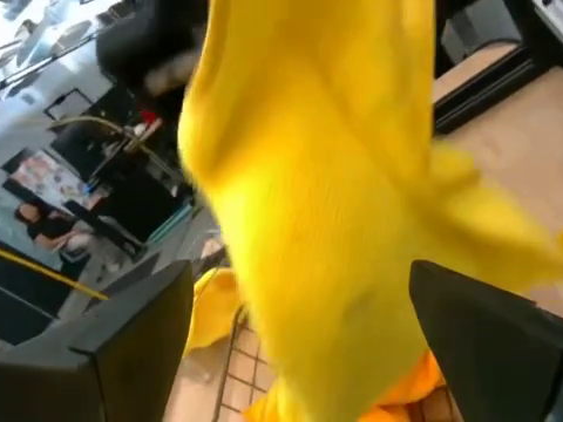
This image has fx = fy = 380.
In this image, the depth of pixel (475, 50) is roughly 70 centimetres.
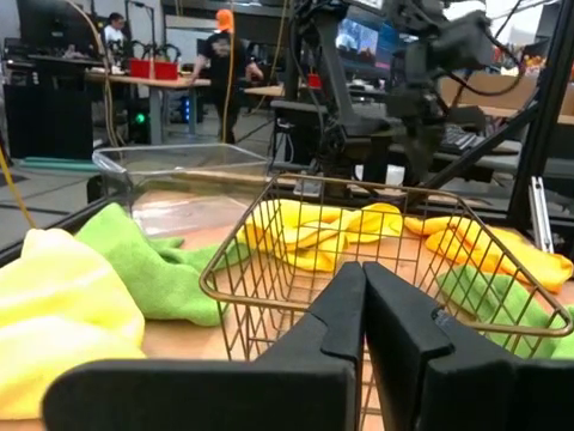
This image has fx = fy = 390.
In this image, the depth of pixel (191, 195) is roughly 64 centimetres.
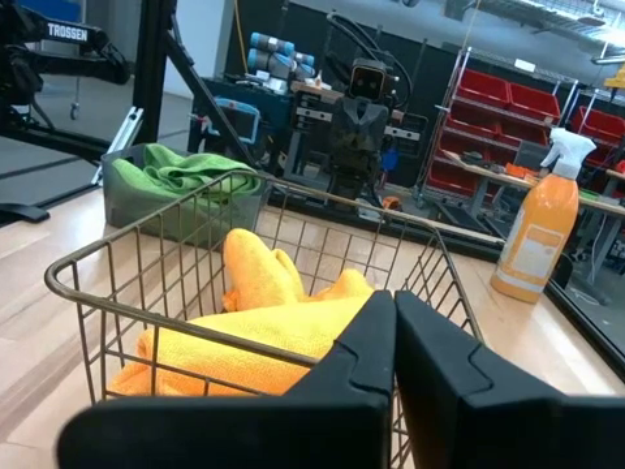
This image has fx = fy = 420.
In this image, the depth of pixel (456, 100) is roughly 380 centimetres.
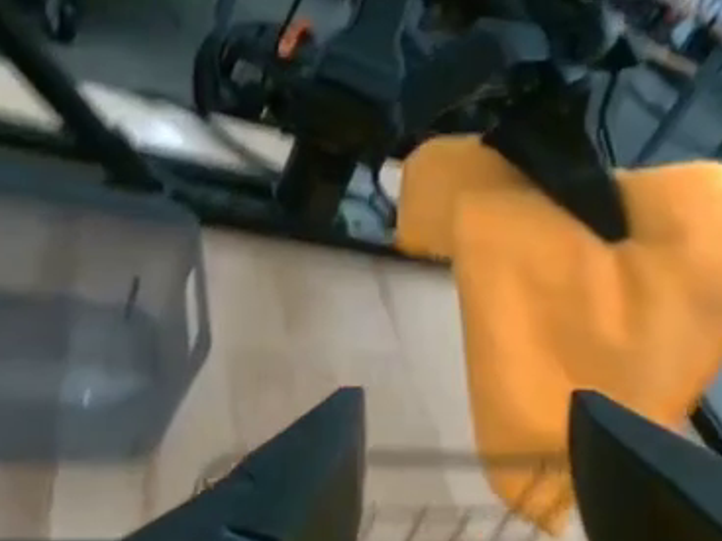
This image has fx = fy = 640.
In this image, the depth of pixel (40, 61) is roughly 41 centimetres.
